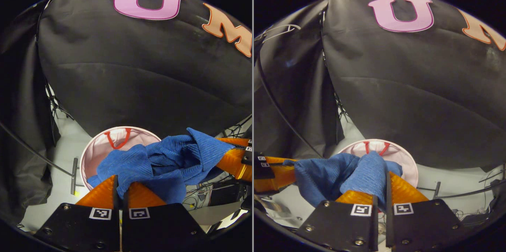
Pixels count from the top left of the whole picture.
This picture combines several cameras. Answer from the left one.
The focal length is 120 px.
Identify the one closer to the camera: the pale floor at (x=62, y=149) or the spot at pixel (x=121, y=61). The spot at pixel (x=121, y=61)
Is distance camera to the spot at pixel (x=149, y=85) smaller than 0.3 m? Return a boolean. False
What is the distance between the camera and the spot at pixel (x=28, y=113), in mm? Approx. 386 mm
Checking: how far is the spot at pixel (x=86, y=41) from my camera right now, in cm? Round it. Approx. 31 cm
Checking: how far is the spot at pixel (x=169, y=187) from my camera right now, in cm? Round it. Approx. 12 cm
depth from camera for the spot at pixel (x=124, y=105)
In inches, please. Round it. Approx. 21 in
